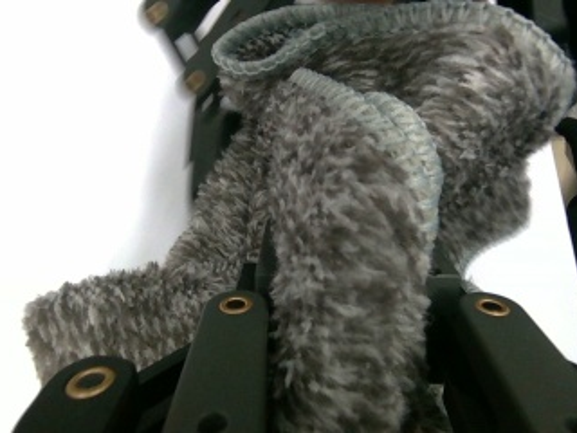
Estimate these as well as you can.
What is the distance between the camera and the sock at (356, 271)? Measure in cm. 6.4 centimetres
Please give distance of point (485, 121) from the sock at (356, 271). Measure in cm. 4.5 centimetres
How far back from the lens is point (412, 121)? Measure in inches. 2.8 inches
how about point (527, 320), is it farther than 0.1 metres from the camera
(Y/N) N
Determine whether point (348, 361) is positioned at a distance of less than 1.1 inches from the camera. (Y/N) N
